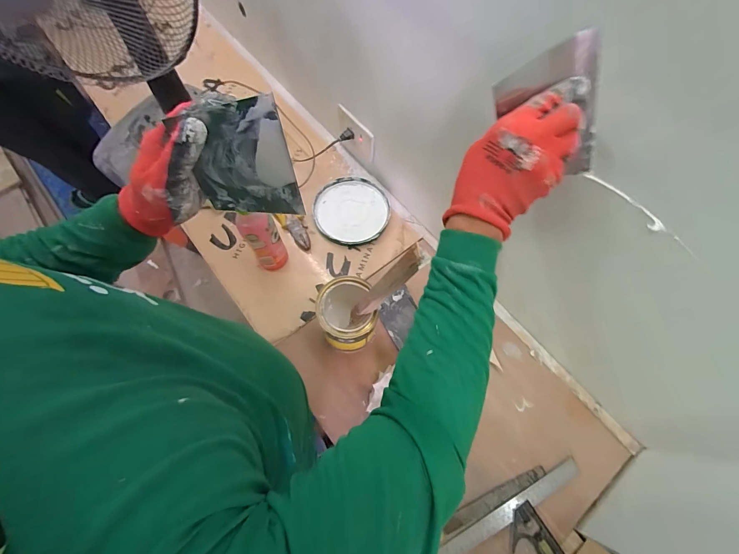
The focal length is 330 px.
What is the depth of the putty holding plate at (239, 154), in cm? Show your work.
Edge pixels: (175, 118), (305, 213)
Actual span ≈ 16.0 cm
Span in the image = √((305 - 175)² + (213 - 118)²) = 161 px
Distance from the camera = focal length × actual span / span in the image = 330 × 16.0 / 161 = 32.8 cm
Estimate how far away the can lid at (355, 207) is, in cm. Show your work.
Edge pixels: (312, 211), (390, 211)
Actual span ≈ 17.6 cm
Span in the image = 390 - 312 = 78 px
Distance from the camera = focal length × actual span / span in the image = 330 × 17.6 / 78 = 74.5 cm
